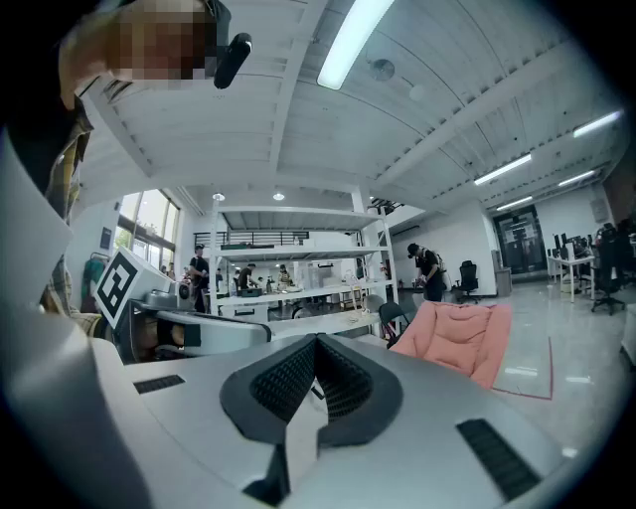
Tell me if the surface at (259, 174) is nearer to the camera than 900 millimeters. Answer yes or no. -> No
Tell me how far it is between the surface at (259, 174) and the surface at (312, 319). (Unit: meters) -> 2.231 meters
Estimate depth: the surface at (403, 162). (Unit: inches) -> 77.9 inches
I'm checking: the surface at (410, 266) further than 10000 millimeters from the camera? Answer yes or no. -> No
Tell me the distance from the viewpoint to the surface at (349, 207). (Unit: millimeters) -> 4376 millimeters
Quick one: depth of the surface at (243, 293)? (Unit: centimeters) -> 119.9 centimeters
